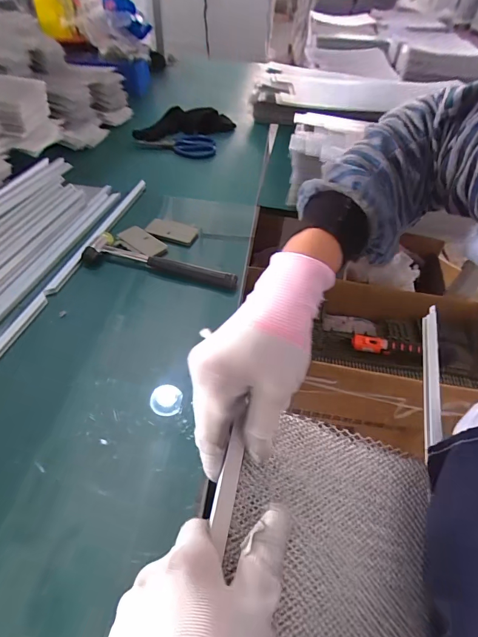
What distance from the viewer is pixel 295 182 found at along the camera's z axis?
25.79 inches

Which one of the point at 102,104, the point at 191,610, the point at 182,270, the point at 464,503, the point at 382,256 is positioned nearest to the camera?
the point at 191,610

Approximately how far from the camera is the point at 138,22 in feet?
3.540

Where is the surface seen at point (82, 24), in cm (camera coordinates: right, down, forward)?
(-49.8, -93.4, 111.6)

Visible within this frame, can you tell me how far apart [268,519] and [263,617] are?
1.74 inches

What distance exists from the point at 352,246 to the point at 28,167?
2.110 feet

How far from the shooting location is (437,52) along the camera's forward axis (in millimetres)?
1743

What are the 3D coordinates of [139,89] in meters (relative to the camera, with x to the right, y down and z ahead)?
(-0.349, -0.805, 1.235)

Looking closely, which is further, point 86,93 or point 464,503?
point 86,93

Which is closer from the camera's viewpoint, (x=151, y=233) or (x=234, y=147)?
(x=151, y=233)

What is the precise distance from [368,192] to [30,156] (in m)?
0.679

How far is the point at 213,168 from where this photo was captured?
893 millimetres

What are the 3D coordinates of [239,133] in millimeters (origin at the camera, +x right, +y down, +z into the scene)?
(1, -538, 1019)

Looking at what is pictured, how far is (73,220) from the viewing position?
63.7 centimetres

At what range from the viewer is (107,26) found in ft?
3.565

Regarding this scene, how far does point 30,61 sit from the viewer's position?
806 millimetres

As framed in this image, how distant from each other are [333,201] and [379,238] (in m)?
0.045

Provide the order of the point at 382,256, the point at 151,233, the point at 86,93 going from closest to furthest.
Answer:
the point at 382,256
the point at 151,233
the point at 86,93

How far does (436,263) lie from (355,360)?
552 mm

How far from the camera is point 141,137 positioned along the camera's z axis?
89.9cm

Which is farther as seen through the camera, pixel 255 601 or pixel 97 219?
pixel 97 219

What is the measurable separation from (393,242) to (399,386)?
50.9 centimetres

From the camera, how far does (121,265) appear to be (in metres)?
0.572
